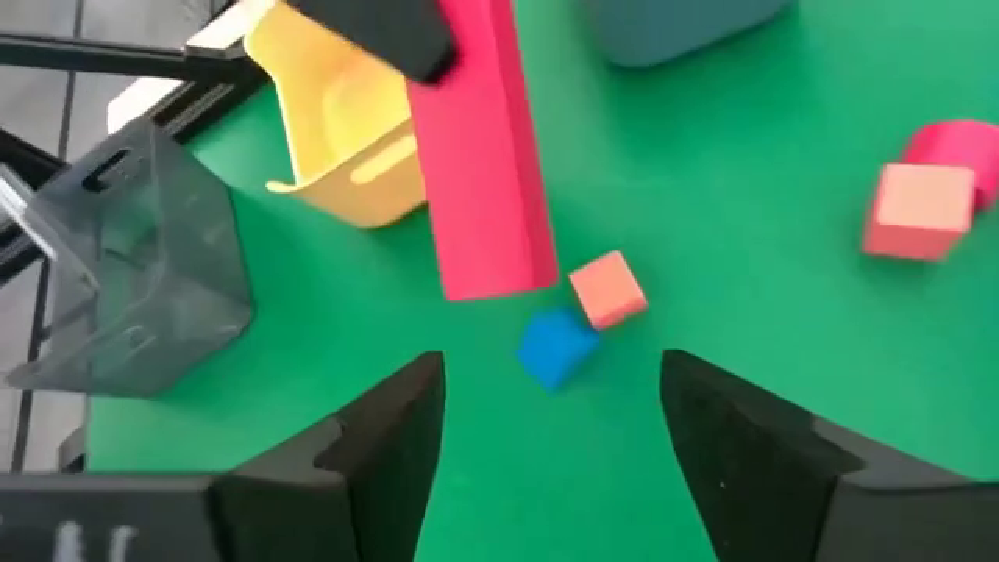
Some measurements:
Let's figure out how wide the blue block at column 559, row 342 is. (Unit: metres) 0.039 meters
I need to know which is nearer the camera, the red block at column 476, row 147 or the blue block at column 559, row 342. The red block
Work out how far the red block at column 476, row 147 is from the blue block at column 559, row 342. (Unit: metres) 0.163 meters
